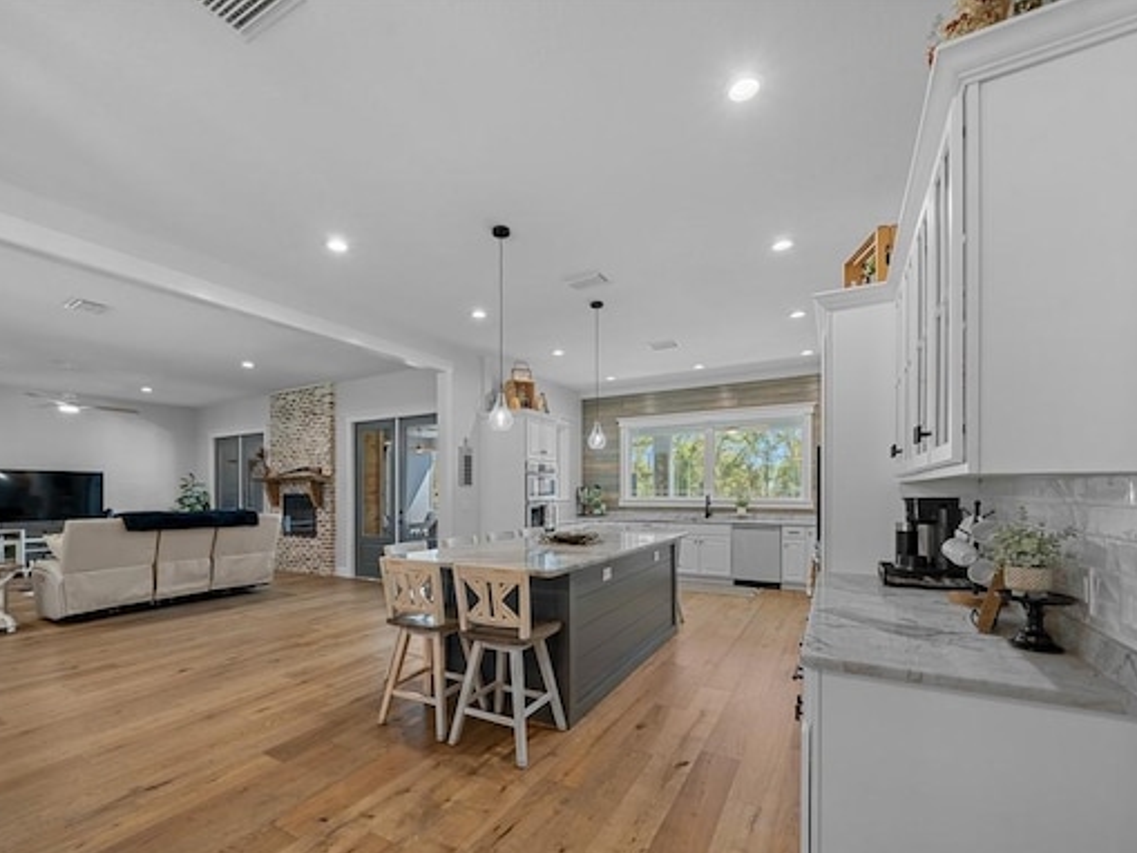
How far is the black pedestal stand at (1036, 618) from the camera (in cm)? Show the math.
Endpoints: (1011, 599), (1075, 599)
Physical span ≈ 16.3 cm
Span in the image = 1075 - 1011 = 64 px
Focal length ≈ 550 px
Depth = focal length · physical span / span in the image = 550 · 16.3 / 64 = 140.1 cm
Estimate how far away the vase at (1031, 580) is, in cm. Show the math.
Endpoints: (1003, 577), (1053, 583)
Physical span ≈ 12.6 cm
Span in the image = √((1053 - 1003)² + (583 - 577)²) = 50 px
Depth = focal length · physical span / span in the image = 550 · 12.6 / 50 = 138.6 cm
